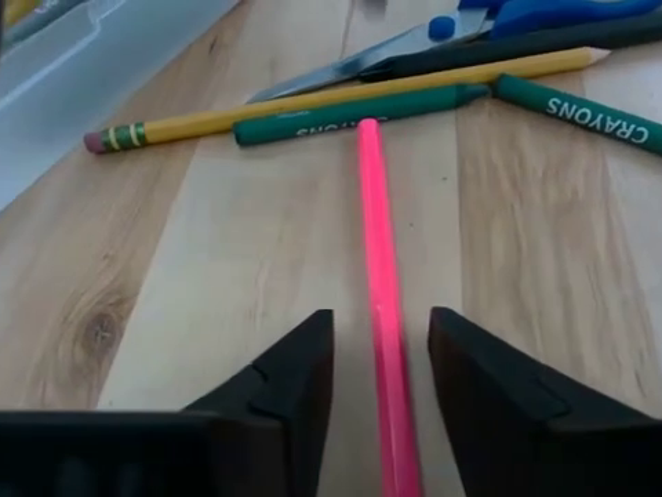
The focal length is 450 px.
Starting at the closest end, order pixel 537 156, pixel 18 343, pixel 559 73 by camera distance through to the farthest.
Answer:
1. pixel 18 343
2. pixel 537 156
3. pixel 559 73

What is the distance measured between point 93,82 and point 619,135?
17.7 centimetres

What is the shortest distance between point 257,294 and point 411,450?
0.181ft

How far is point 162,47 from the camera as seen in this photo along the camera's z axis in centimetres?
17.7

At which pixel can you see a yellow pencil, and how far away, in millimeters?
(324,100), 155 millimeters

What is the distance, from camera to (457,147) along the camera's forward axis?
0.15 m

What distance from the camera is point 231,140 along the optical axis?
0.16 metres

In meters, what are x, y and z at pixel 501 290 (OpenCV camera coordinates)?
(0.045, 0.011, 0.117)

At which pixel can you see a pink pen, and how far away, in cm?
(377, 236), 12.5 cm

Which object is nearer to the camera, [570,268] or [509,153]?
[570,268]

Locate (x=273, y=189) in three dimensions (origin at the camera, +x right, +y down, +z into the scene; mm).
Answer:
(-18, -18, 142)

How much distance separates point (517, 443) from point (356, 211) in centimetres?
8.4

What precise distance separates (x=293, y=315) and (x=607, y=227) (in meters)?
0.09

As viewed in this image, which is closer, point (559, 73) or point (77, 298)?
point (77, 298)

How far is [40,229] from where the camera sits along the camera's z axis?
0.14 metres

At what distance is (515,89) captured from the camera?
0.497 feet

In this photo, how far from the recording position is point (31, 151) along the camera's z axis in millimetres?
147

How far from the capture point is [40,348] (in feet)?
0.39

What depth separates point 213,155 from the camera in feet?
0.50
